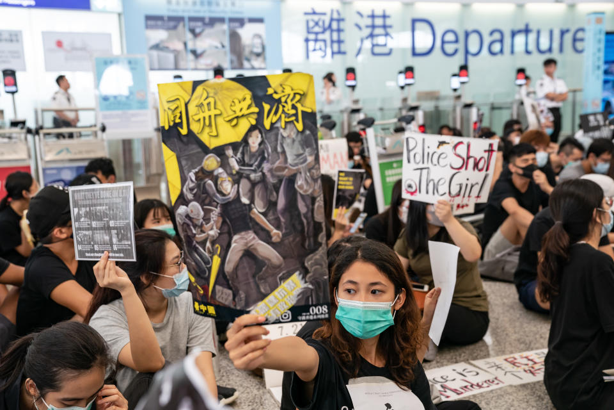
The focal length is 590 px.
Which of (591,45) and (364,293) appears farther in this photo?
(591,45)

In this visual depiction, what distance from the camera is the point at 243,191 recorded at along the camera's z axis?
118 cm

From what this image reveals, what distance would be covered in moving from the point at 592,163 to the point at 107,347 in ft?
15.1

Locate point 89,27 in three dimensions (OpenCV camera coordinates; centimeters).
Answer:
(-330, -269, 888)

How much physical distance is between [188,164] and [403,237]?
210 cm

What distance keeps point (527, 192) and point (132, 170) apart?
5.24m

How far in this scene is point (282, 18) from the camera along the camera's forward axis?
10406mm

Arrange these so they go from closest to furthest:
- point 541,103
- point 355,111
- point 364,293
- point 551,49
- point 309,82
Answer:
point 309,82 < point 364,293 < point 355,111 < point 541,103 < point 551,49

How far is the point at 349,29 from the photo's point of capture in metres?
11.0

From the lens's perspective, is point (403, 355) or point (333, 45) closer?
point (403, 355)

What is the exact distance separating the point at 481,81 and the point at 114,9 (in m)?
7.37

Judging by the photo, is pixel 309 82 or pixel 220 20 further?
pixel 220 20

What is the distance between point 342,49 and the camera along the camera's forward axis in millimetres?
10984

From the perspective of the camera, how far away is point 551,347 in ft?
7.79

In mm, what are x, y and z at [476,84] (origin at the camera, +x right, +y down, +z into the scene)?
(3518, -2507, 12180)

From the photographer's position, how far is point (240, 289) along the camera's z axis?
1.17 meters

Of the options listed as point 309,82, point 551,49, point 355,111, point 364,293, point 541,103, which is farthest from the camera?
point 551,49

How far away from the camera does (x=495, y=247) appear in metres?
4.15

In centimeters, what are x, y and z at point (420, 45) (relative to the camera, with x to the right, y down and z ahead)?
(226, -317, 1164)

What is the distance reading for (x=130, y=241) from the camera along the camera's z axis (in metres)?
1.69

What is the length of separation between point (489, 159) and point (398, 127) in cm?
273

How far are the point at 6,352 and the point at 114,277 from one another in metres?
0.37

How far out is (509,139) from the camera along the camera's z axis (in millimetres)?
6750
